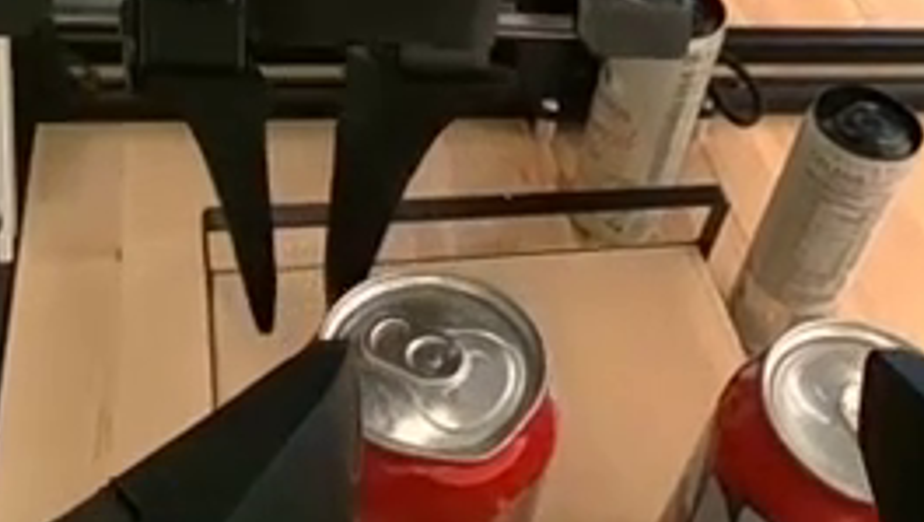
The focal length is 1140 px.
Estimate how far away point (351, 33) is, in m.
0.209
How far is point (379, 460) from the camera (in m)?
0.246
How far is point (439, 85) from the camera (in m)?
0.270
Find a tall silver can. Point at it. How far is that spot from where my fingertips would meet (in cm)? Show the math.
Where the fingertips would meet: at (645, 386), depth ≈ 10.9 cm
Tall silver can: at (852, 155), depth ≈ 53.3 cm
Ahead = object depth − fingertip depth = 53.3 − 10.9 = 42.4 cm
Right of the fingertips ≈ 13.8 cm
Down from the fingertips ≈ -3.6 cm
Total distance = √(ahead² + right² + down²) = √(42.4² + 13.8² + (-3.6)²) = 44.7 cm
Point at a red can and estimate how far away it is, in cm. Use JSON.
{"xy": [449, 352], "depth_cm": 26.4}
